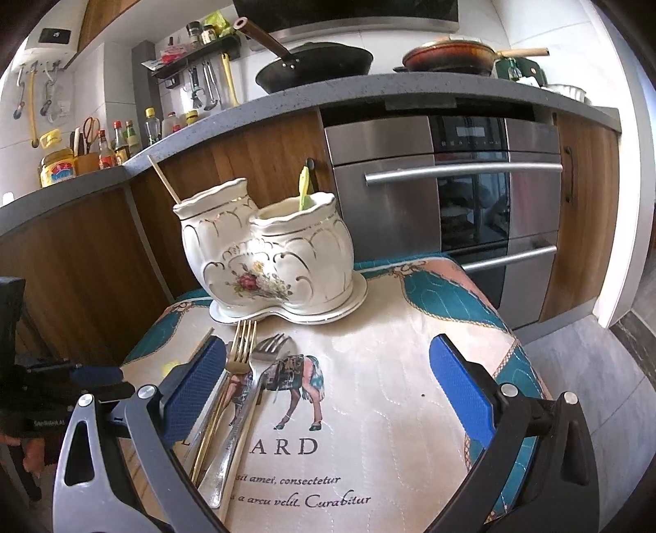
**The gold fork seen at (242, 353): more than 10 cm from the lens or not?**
yep

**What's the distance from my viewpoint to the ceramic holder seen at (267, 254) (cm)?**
It's 20.9 cm away.

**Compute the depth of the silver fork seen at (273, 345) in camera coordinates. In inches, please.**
Looks like 9.3 in.

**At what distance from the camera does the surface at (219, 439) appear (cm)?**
14.5 cm, roughly.

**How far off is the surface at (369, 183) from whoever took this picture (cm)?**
Around 40.8 cm.

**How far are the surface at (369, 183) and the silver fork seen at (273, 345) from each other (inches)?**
Close to 12.0 in.

